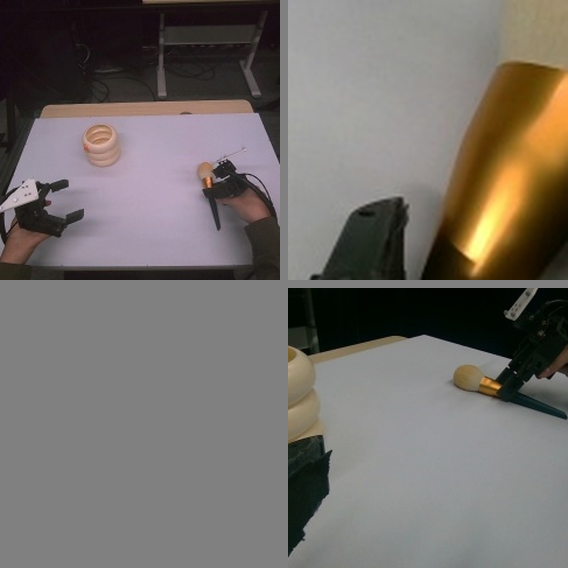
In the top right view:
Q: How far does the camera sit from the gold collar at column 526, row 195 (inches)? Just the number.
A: 3.2
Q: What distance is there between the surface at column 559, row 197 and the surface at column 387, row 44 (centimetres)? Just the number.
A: 6.5
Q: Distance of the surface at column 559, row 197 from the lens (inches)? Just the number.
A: 3.2
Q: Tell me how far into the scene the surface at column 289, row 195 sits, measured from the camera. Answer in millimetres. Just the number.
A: 123
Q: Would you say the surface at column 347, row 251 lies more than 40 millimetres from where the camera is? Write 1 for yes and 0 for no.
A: 1
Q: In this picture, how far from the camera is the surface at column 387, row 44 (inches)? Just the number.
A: 5.1
